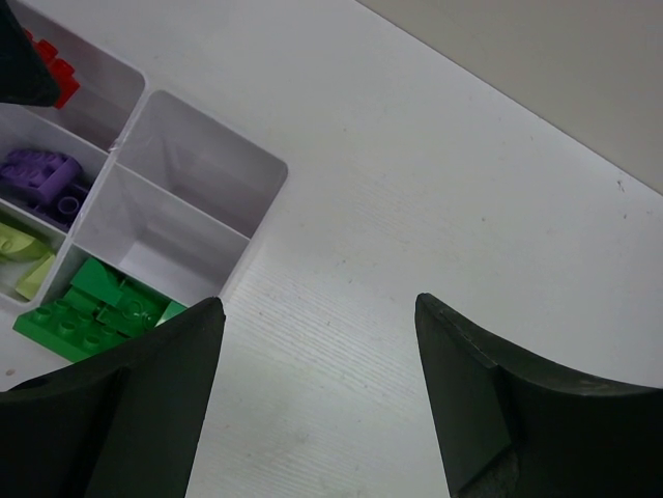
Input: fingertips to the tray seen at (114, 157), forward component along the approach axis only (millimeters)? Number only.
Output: 115
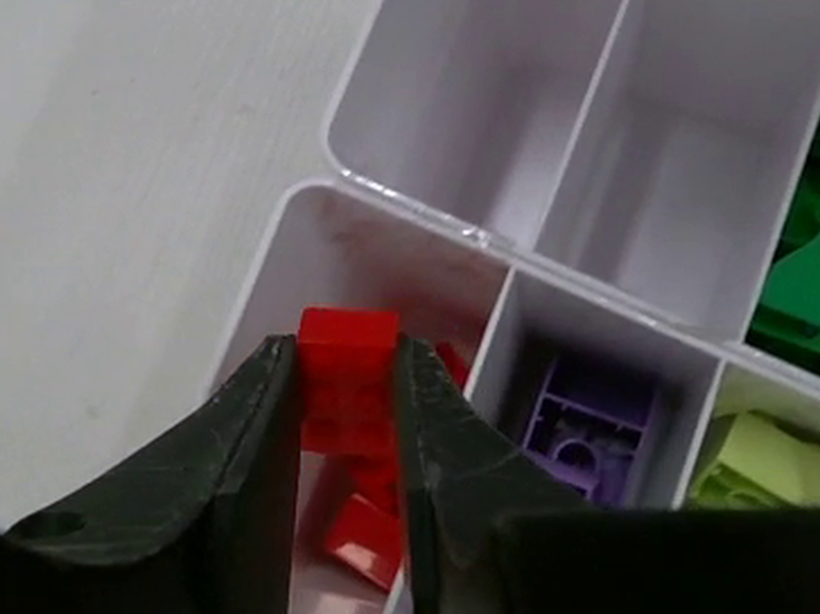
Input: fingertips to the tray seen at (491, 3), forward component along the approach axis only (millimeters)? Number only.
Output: 144
